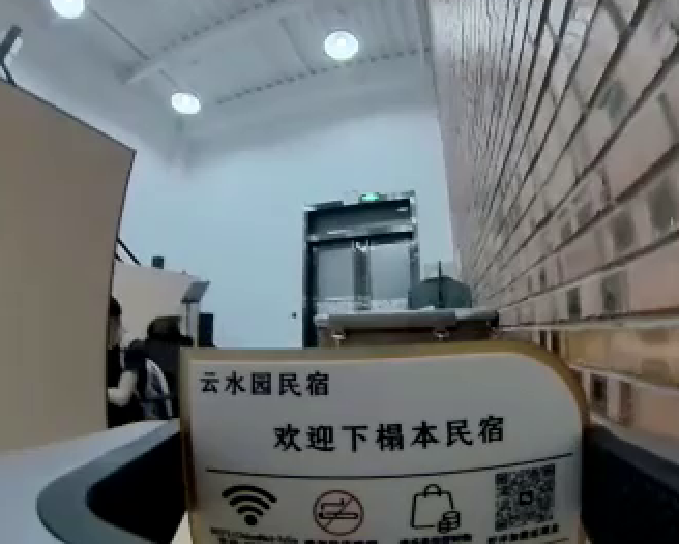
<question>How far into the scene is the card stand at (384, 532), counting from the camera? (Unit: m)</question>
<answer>I'd say 0.06 m.</answer>
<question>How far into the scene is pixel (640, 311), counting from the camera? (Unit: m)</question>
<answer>I'd say 0.21 m.</answer>
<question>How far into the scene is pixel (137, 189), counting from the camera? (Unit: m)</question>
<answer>I'd say 5.08 m.</answer>
